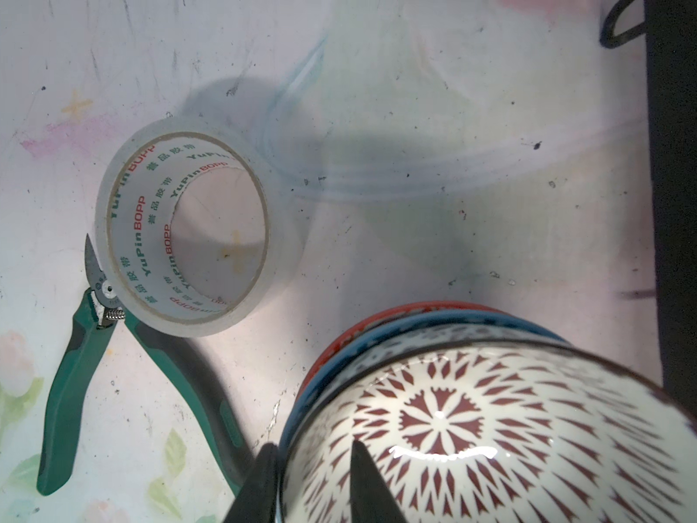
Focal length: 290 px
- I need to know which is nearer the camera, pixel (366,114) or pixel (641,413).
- pixel (641,413)
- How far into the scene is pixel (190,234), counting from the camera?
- 6.7 in
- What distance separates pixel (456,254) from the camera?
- 6.5 in
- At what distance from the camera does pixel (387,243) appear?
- 6.6 in
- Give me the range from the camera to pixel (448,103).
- 6.5 in
